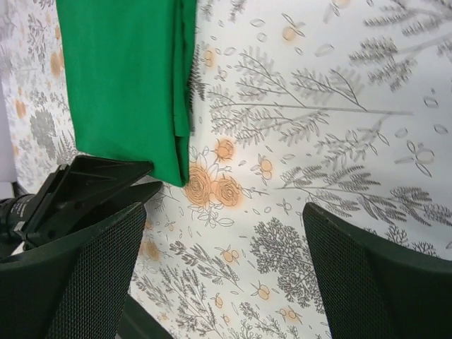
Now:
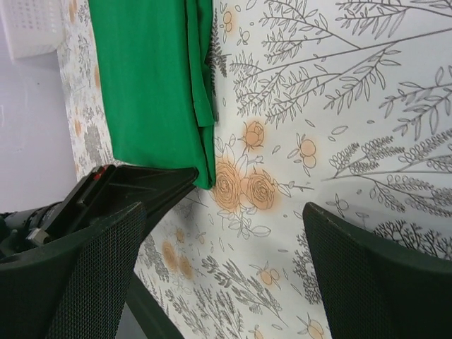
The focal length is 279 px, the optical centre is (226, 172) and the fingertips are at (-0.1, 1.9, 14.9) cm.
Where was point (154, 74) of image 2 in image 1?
[136, 85]
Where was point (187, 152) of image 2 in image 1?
[163, 154]
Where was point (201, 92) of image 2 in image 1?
[182, 108]
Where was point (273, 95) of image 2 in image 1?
[242, 124]
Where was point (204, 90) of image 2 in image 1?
[184, 107]
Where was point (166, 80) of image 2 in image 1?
[149, 94]
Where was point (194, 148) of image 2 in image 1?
[170, 152]
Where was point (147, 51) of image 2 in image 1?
[130, 63]
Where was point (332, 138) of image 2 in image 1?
[283, 161]
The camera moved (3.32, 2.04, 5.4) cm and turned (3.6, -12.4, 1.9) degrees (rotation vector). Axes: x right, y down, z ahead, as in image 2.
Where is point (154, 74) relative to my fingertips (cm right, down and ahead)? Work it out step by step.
Same point in image 1: (136, 85)
Lens distortion: small
Corrected for the turn = (136, 85) rotated by (-3.6, 12.4, -1.9) degrees = (198, 109)
Parallax in x = 198 - 154 = 44 px
Pixels from centre = 198 - 226 = -28 px
Depth = (focal length × move right - pixels from centre × move ahead) / parallax = (279 × 3.32 - (-28) × 5.4) / 44 = (926.28 - (-151.2)) / 44 = 1077.48 / 44 = 24.5 cm
Right of the camera = (x - centre x) × depth / focal length = (154 - 226) × 24.5 / 279 = -6.3 cm
Down from the camera = (y - centre y) × depth / focal length = (74 - 172) × 24.5 / 279 = -8.6 cm
From the fingertips = (right, down, depth) - fingertips = (-6.3, -8.6, 24.5) - (-0.1, 1.9, 14.9) = (-6.2, -10.5, 9.6) cm
Between the fingers? no
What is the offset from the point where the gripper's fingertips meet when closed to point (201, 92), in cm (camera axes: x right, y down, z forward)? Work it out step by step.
Same point in image 1: (182, 108)
Lens distortion: small
Corrected for the turn = (182, 108) rotated by (-3.6, 12.4, -1.9) degrees = (241, 127)
Parallax in x = 241 - 201 = 40 px
Pixels from centre = 241 - 226 = 15 px
Depth = (focal length × move right - pixels from centre × move ahead) / parallax = (279 × 3.32 - 15 × 5.4) / 40 = (926.28 - 81) / 40 = 845.28 / 40 = 21.1 cm
Right of the camera = (x - centre x) × depth / focal length = (201 - 226) × 21.1 / 279 = -1.9 cm
Down from the camera = (y - centre y) × depth / focal length = (92 - 172) × 21.1 / 279 = -6.1 cm
From the fingertips = (right, down, depth) - fingertips = (-1.9, -6.1, 21.1) - (-0.1, 1.9, 14.9) = (-1.8, -8.0, 6.2) cm
Between the fingers? no
